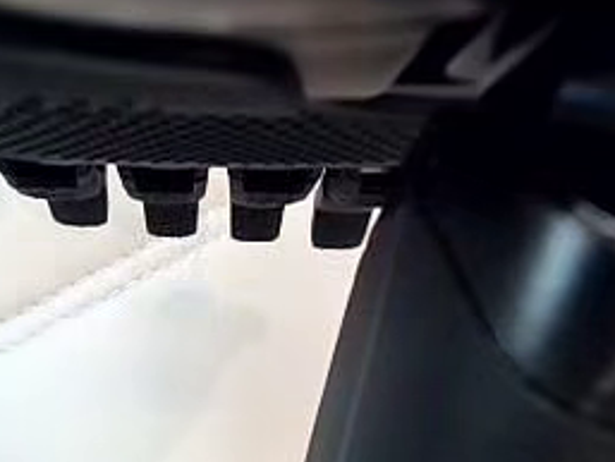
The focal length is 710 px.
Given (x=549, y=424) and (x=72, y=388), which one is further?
(x=72, y=388)

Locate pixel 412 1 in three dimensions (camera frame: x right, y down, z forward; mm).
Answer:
(7, -15, 51)

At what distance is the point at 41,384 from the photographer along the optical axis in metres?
0.244

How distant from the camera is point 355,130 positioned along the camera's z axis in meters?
0.065

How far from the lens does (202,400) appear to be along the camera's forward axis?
0.247 m

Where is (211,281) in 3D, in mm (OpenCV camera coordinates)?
(-34, 18, 252)

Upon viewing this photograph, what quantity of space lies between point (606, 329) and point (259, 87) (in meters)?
0.030

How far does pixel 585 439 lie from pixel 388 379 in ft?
0.052

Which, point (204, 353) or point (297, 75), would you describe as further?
point (204, 353)

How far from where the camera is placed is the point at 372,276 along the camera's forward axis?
2.56 inches

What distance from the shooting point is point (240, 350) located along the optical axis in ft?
0.829

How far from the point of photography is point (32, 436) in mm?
246

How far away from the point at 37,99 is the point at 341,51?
0.026m

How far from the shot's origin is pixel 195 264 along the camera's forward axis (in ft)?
0.821

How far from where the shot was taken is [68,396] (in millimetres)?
244

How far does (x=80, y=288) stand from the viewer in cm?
24.1

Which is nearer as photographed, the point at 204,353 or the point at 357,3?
the point at 357,3

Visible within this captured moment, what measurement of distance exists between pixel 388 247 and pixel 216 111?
0.062 ft

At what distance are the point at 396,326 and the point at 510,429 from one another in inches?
0.49

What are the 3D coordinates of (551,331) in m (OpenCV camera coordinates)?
(0.016, 0.007, 0.048)
